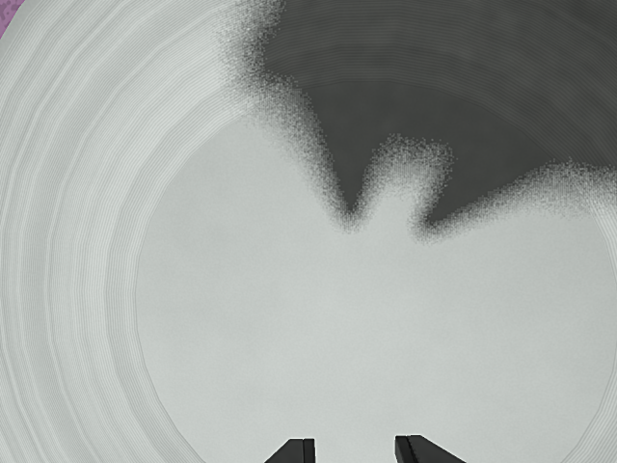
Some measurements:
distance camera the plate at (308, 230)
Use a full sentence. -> Measured from the camera, the plate at (308, 230) is 14.3 centimeters away.
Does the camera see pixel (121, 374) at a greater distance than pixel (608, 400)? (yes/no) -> yes
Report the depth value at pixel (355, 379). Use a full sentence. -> The estimated depth of pixel (355, 379) from the camera is 14.9 centimeters.
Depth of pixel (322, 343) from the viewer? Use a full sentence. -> The camera sees pixel (322, 343) at a depth of 14.9 centimeters.
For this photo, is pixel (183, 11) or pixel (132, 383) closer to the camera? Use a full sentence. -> Between pixel (132, 383) and pixel (183, 11), the nearer to the camera turns out to be pixel (183, 11).
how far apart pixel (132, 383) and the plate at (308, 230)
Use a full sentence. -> Pixel (132, 383) and the plate at (308, 230) sit about 8.3 centimeters from each other.
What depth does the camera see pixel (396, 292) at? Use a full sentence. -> Pixel (396, 292) appears at a camera distance of 14.2 centimeters.
